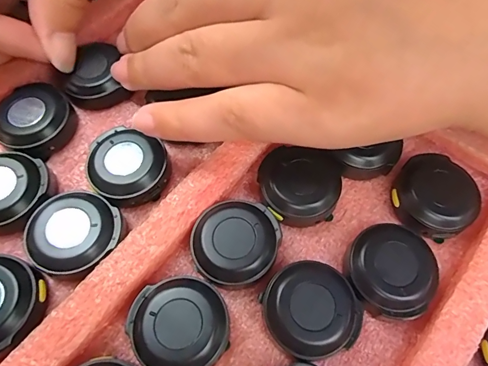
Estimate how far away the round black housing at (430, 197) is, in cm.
14.0
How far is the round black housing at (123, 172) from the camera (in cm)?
14.6
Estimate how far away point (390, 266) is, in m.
0.12
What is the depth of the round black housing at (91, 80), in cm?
16.5
